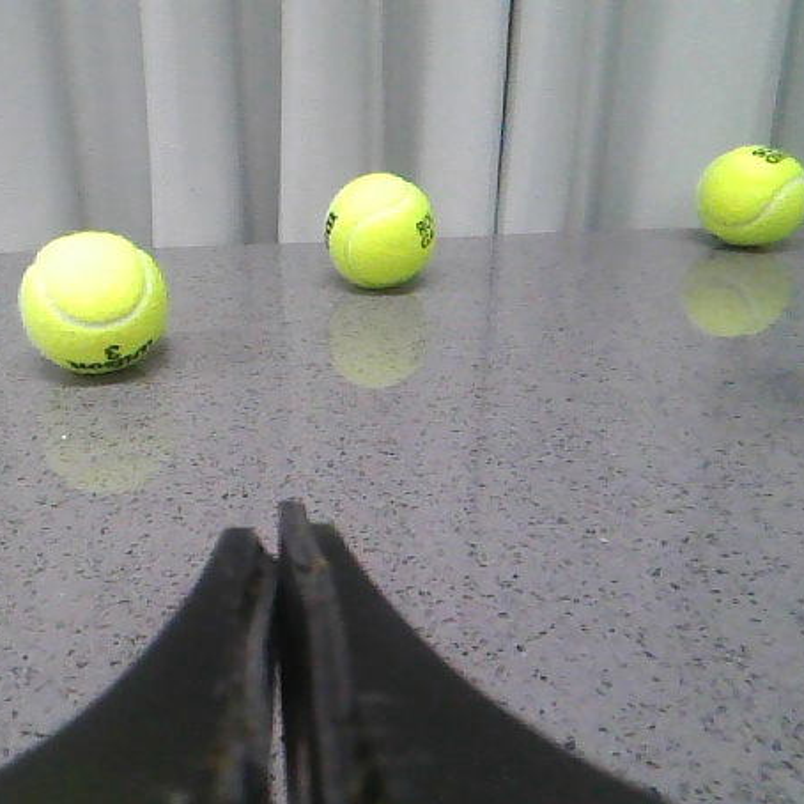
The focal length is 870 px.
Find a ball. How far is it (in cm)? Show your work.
Position in the image: (381, 216)
Edge pixels: (379, 172), (379, 287)
Apparent size = 287 - 172 = 115 px
Real size ≈ 6.5 cm
Depth = focal length × real size / apparent size = 870 × 6.5 / 115 = 49.2 cm
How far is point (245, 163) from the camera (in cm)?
61.0
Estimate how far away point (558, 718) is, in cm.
20.2
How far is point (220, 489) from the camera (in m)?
0.302
